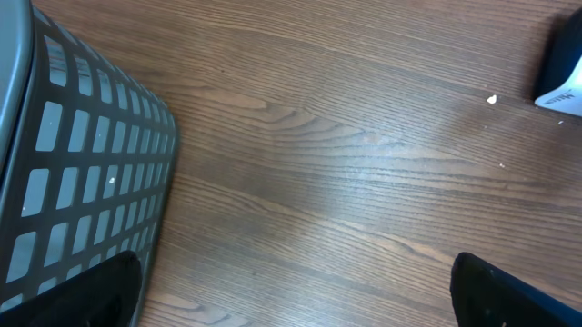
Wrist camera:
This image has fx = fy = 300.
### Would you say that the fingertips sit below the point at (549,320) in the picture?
no

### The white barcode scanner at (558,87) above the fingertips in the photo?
yes

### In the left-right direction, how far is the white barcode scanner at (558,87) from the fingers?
right by 29.6 centimetres

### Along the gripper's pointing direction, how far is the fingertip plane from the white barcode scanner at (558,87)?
25.9 centimetres

